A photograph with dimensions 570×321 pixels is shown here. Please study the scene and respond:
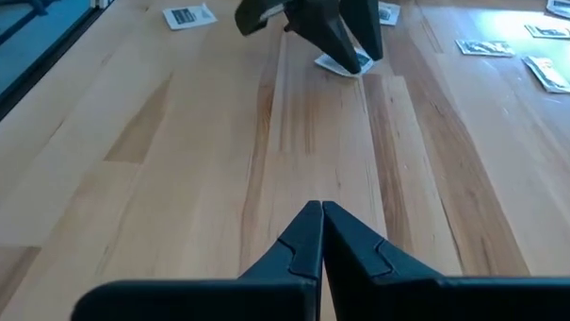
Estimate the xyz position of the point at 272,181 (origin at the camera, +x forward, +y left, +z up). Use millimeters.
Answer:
(230, 9, -16)

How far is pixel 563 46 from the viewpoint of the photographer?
0.36m

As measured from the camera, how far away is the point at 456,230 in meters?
0.21

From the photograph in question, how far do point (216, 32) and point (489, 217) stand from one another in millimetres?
335

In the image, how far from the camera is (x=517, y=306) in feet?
0.12

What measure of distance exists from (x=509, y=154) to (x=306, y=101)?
180 mm

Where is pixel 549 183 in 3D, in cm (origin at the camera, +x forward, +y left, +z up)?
(23.1, -20.8, -1.8)

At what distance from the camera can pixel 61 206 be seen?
0.21 m

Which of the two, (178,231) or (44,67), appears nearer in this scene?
(178,231)

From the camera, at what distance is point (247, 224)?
0.683 ft

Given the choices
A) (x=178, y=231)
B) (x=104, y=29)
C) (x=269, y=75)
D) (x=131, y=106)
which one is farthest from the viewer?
(x=104, y=29)

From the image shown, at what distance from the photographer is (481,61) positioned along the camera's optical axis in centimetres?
33.6

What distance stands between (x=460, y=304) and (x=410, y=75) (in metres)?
0.32

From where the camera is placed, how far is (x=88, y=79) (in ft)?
1.00

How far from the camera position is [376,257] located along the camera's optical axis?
65 mm

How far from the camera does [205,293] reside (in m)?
0.04

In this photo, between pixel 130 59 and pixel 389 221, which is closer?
pixel 389 221

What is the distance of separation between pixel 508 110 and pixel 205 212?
0.953 feet

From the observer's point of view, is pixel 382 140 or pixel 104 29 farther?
pixel 104 29

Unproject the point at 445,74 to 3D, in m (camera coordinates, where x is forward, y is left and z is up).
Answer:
(0.320, -0.172, 0.092)

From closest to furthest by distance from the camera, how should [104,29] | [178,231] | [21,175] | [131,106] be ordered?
[178,231]
[21,175]
[131,106]
[104,29]

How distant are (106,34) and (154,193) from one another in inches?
9.59
